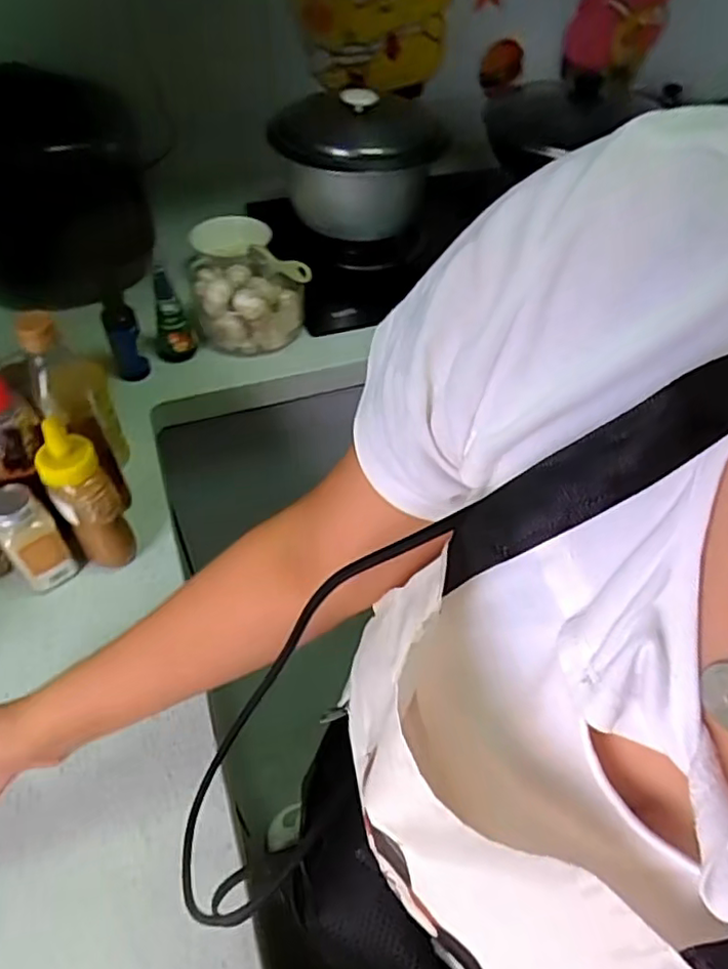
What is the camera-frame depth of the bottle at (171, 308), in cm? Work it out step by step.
Edges: (161, 265), (166, 362)
Actual size parallel to the image plane ≈ 13.3 cm
Size in the image = √((166 − 161)² + (362 − 265)²) = 97 px
Focal length ≈ 640 px
Distance = focal length × actual size / size in the image = 640 × 13.3 / 97 = 87.8 cm
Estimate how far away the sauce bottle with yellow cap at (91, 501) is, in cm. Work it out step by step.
Edges: (43, 419), (122, 567)
Actual size parallel to the image plane ≈ 16.7 cm
Size in the image = √((122 − 43)² + (567 − 419)²) = 168 px
Distance = focal length × actual size / size in the image = 640 × 16.7 / 168 = 63.6 cm
